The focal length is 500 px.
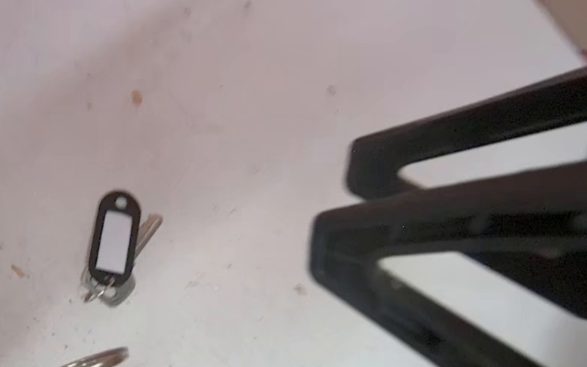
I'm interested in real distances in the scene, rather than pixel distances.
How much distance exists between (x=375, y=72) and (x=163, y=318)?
0.693ft

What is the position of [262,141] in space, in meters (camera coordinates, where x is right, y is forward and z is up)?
(-0.020, 0.305, 0.022)

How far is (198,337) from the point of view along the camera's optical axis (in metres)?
0.248

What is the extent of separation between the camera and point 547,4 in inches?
20.89

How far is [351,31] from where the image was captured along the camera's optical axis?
36.5 centimetres

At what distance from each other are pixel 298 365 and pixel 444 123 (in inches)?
6.34

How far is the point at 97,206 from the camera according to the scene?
0.246 m

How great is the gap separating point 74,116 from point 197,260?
9.7cm

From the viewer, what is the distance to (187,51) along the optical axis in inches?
11.87

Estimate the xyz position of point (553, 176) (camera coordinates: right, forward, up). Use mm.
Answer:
(45, 103, 0)

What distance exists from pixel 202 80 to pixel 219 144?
37 millimetres

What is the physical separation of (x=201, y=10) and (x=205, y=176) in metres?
0.100

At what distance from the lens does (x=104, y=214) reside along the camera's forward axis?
0.245m

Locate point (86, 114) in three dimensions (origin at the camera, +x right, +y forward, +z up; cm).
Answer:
(-11.1, 26.0, 3.5)

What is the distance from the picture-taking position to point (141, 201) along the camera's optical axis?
0.847 feet

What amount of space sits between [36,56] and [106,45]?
3.8cm

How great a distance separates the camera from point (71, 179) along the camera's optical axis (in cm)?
24.5

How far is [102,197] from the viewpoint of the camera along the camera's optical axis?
249mm
